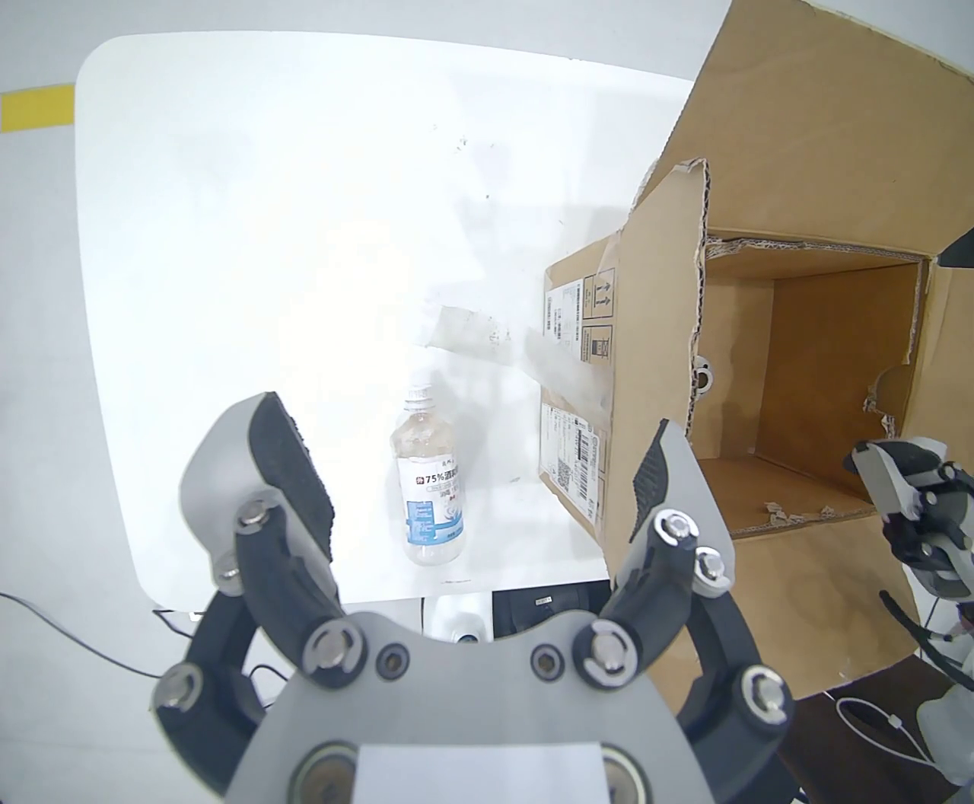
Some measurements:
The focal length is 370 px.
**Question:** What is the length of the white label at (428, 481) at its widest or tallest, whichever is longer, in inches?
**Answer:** 3.5 inches.

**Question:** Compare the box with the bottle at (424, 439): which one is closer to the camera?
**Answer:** The box.

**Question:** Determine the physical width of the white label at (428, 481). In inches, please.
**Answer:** 2.2 inches.

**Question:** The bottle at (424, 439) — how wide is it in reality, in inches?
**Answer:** 2.3 inches.

